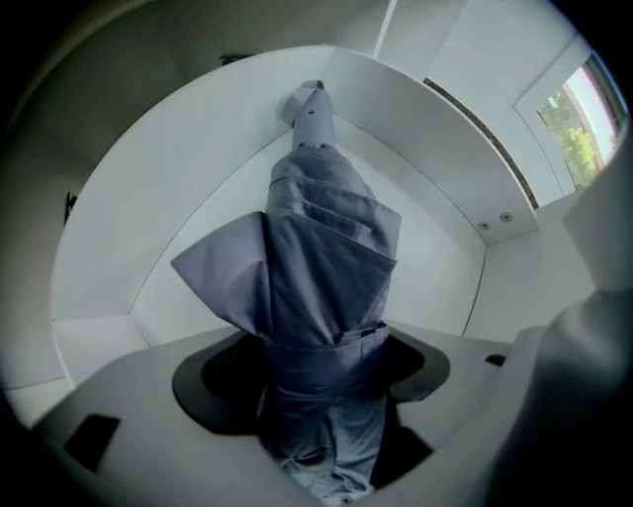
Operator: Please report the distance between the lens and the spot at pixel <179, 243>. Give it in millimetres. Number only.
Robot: 221
